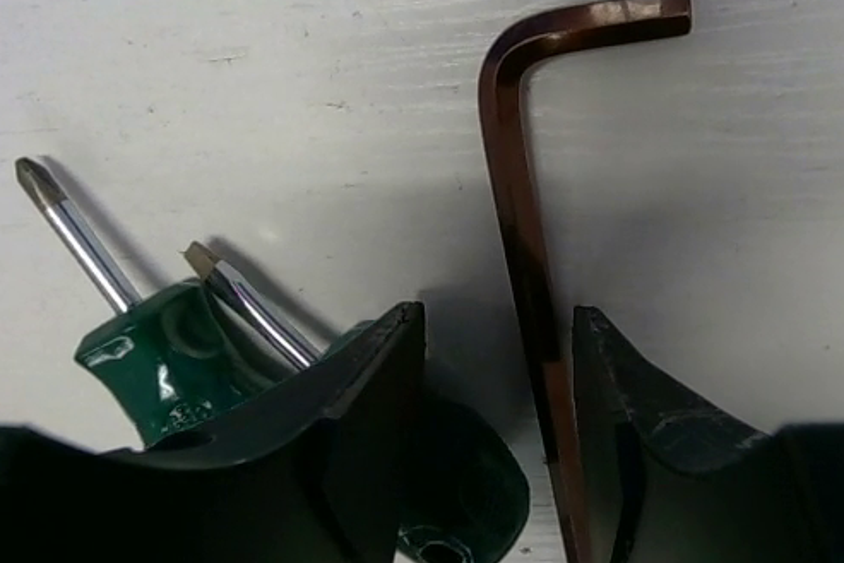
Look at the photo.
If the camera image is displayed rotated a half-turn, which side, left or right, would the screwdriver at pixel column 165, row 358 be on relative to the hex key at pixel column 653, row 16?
Right.
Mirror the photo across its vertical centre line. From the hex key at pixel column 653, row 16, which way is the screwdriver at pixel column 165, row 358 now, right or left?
Right.
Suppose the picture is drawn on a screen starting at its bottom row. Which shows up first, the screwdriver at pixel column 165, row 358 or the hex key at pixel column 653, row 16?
The screwdriver.
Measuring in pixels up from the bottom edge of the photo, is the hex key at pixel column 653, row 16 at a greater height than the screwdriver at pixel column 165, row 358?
Yes.
